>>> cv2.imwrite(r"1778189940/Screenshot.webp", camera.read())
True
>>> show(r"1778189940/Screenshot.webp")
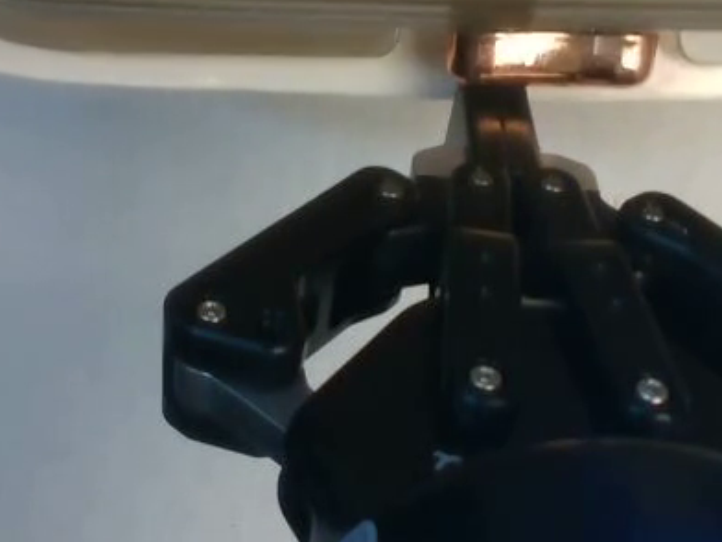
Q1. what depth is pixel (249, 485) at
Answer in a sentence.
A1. As far as I can tell, pixel (249, 485) is 462 mm from the camera.

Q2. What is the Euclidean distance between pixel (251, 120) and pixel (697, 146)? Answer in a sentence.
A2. The direct distance between pixel (251, 120) and pixel (697, 146) works out to 164 mm.

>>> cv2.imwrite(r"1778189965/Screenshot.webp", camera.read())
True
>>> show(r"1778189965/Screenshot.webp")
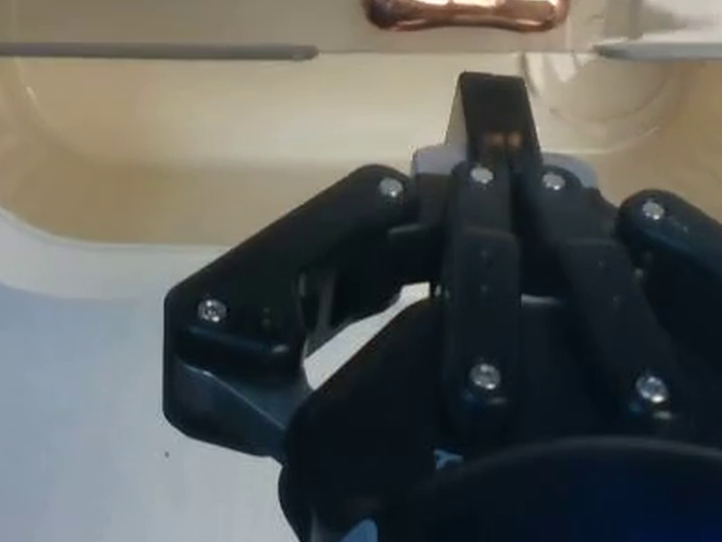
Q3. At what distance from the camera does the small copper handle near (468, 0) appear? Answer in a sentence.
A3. The z-distance from the camera to the small copper handle near (468, 0) is 244 mm.

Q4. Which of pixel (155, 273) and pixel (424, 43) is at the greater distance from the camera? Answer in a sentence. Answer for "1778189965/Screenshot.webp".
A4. Of pixel (155, 273) and pixel (424, 43), the one with the larger depth is pixel (155, 273).

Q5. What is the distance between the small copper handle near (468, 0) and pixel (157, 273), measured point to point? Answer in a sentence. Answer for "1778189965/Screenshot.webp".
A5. A string stretched from the small copper handle near (468, 0) to pixel (157, 273) would measure 175 mm.

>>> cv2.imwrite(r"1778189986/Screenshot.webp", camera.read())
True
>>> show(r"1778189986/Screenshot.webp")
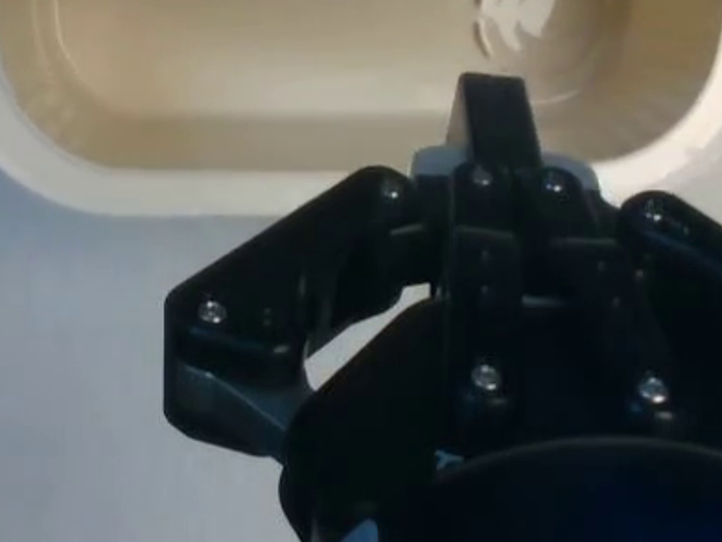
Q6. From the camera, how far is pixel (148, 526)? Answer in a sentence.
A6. The distance from the camera to pixel (148, 526) comes out to 686 mm.

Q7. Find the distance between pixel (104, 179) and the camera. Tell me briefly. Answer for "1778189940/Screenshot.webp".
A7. The distance between the lens and pixel (104, 179) is 414 mm.

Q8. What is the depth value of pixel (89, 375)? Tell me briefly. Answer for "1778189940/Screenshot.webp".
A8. Measured from the camera, pixel (89, 375) is 442 mm away.

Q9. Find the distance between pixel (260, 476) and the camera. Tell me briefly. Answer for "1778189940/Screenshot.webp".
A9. The image puts pixel (260, 476) at a depth of 461 mm.

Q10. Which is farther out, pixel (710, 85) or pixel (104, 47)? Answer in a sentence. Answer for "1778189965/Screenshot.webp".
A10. Comparing pixel (710, 85) with pixel (104, 47), the object at greater depth is pixel (710, 85).

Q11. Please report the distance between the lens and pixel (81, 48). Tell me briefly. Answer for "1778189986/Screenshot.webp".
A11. Measured from the camera, pixel (81, 48) is 597 mm away.

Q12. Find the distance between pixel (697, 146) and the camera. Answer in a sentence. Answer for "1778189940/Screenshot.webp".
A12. As far as I can tell, pixel (697, 146) is 419 mm from the camera.

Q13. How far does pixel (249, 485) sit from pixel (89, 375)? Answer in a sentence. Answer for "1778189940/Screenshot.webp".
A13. The actual distance between pixel (89, 375) and pixel (249, 485) is close to 81 mm.

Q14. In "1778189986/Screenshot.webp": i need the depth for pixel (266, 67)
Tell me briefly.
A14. Looking through the camera, pixel (266, 67) is about 606 mm away.

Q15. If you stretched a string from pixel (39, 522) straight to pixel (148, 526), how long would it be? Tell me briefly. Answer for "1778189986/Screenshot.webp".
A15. Pixel (39, 522) and pixel (148, 526) sit about 66 mm from each other.

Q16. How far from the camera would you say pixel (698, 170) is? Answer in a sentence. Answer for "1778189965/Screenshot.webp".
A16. The distance from the camera to pixel (698, 170) comes out to 467 mm.

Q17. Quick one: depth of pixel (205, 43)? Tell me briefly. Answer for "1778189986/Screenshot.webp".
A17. The image puts pixel (205, 43) at a depth of 601 mm.

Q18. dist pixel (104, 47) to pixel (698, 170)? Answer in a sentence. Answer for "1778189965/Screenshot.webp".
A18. Pixel (698, 170) lies at a distance from pixel (104, 47) of about 292 mm.

